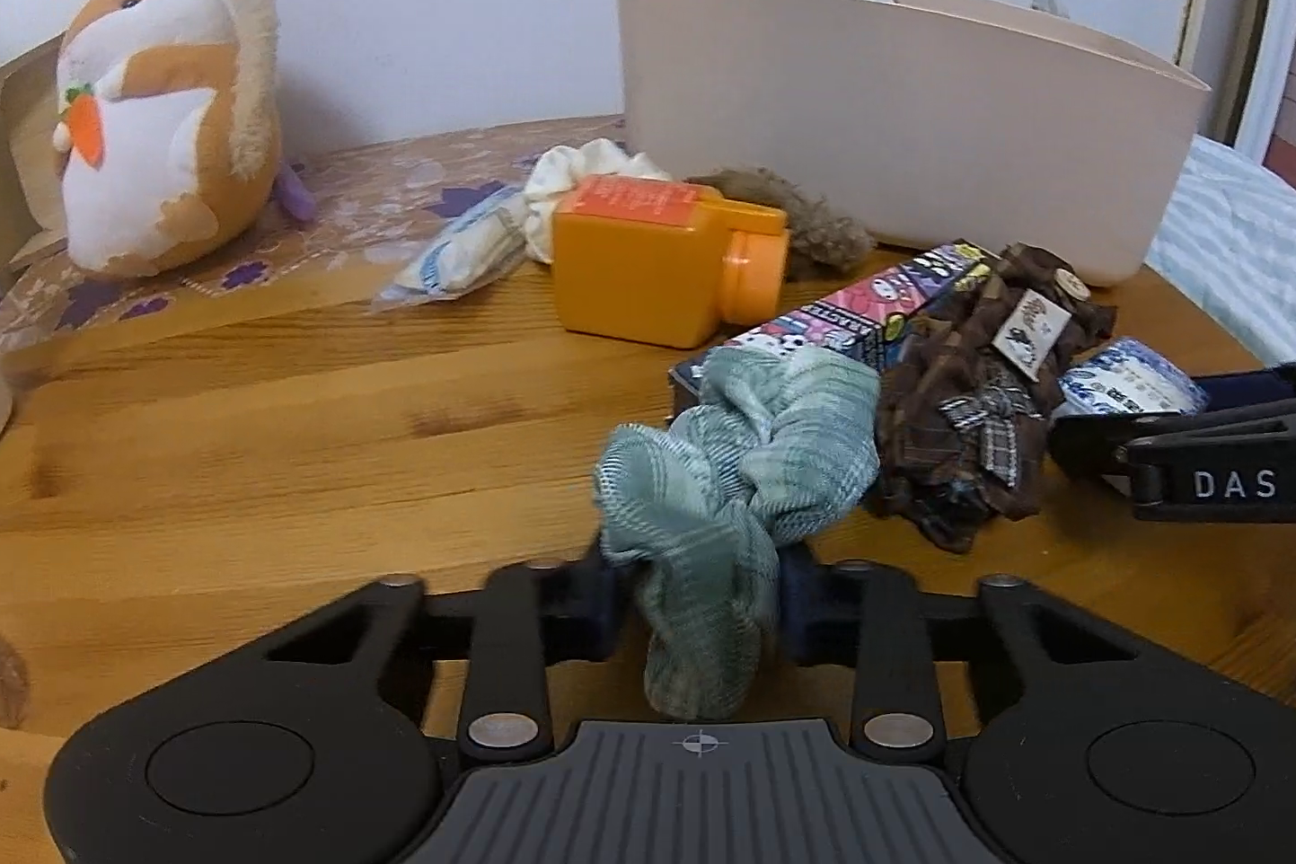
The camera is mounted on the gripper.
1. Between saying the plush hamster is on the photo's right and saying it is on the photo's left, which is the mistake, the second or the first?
the first
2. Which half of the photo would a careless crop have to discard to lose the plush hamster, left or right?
left
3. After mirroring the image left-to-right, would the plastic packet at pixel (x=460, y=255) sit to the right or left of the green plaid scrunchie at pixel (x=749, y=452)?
right
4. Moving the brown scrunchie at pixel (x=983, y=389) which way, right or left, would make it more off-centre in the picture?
right
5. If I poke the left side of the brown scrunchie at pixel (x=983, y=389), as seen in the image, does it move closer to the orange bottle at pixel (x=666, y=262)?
no
